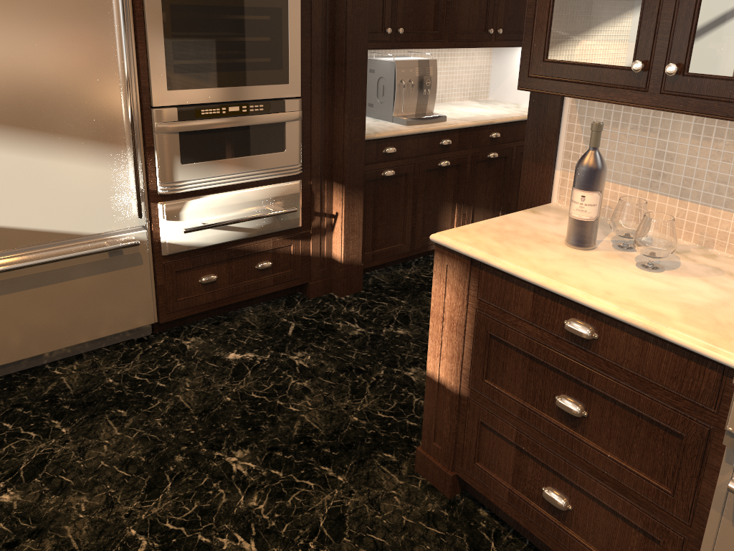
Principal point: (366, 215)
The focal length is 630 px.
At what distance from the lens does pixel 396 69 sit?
378 cm

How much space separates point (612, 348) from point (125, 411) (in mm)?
1918

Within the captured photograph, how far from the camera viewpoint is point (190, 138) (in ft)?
9.44

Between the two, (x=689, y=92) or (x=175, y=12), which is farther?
(x=175, y=12)

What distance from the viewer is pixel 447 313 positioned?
2022mm

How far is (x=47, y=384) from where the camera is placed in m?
2.71

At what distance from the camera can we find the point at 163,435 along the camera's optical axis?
2419 millimetres

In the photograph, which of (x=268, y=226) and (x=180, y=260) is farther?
(x=268, y=226)

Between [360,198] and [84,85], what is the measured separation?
1.52 m

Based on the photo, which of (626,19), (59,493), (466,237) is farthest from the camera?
(59,493)

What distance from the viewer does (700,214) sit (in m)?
1.94

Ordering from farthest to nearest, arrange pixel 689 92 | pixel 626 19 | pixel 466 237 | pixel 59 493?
1. pixel 59 493
2. pixel 466 237
3. pixel 626 19
4. pixel 689 92

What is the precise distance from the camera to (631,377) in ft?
5.05

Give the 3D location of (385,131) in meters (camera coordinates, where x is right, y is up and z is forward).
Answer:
(0.10, 0.48, 3.59)

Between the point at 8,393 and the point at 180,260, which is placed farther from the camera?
the point at 180,260

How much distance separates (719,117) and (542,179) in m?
0.84

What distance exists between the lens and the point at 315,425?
8.22ft

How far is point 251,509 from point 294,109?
1.86 meters

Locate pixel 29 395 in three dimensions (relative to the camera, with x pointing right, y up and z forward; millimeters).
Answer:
(-1402, -748, 2631)

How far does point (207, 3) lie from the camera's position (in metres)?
2.78

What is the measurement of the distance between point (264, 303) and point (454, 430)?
1680 millimetres

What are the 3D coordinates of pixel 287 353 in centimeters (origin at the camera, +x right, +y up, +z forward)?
(-38, -66, 301)

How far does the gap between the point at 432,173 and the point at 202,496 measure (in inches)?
93.6
